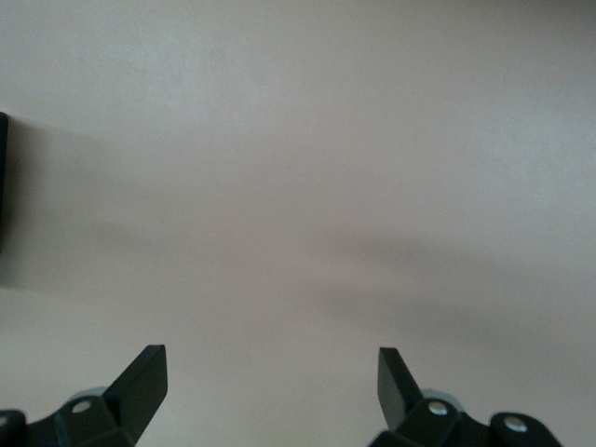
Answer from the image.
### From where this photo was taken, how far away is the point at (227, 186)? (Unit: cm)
50.3 cm

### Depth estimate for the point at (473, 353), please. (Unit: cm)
53.7 cm

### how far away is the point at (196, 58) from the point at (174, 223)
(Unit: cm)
22.6 cm

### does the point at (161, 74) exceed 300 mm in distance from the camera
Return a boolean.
True

